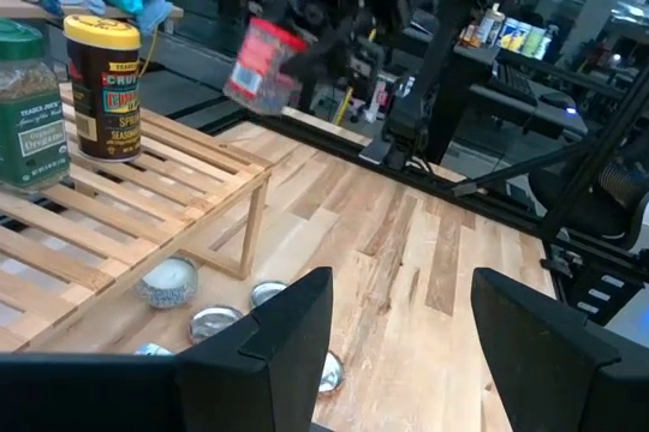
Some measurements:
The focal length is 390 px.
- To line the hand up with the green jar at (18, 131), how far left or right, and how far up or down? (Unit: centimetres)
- 23.5cm left; 2.4cm up
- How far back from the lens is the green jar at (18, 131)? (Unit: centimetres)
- about 25.2cm
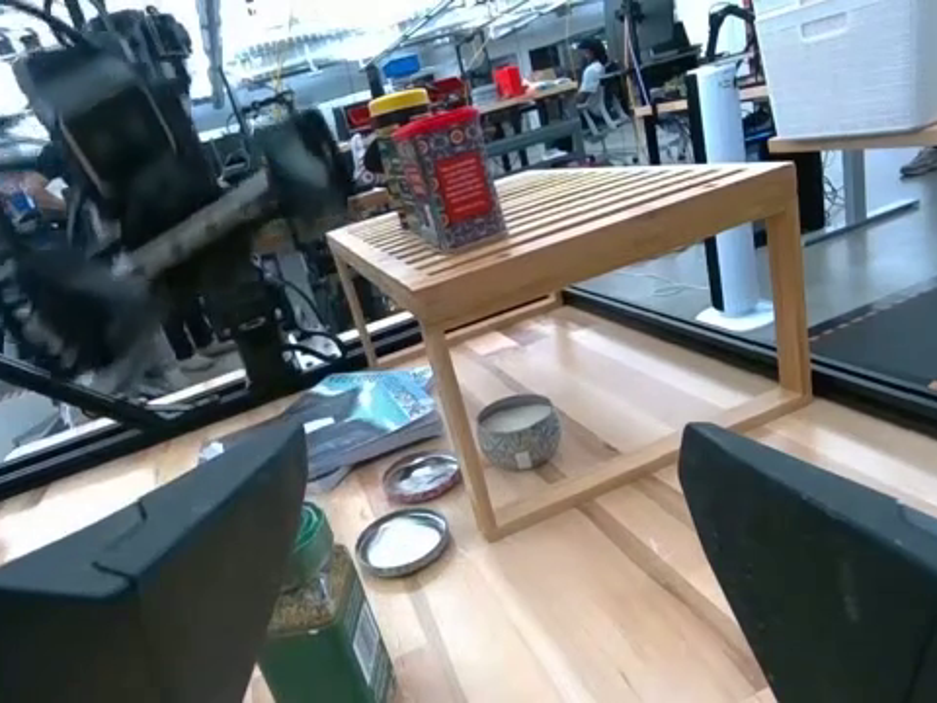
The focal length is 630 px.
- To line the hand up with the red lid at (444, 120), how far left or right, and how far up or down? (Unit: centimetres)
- 0.8cm left; 5.2cm up
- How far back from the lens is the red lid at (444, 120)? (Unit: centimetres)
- about 37.3cm
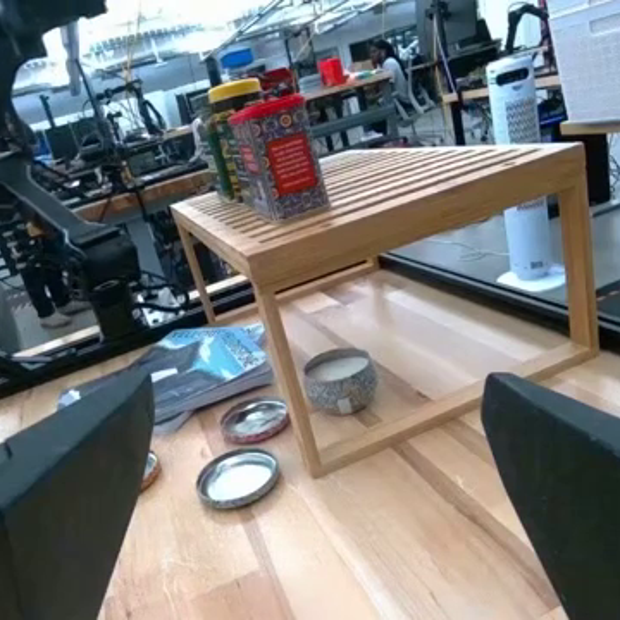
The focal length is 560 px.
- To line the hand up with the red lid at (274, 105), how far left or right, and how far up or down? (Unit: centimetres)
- 0.8cm left; 5.2cm up
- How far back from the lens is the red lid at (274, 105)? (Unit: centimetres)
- about 37.3cm
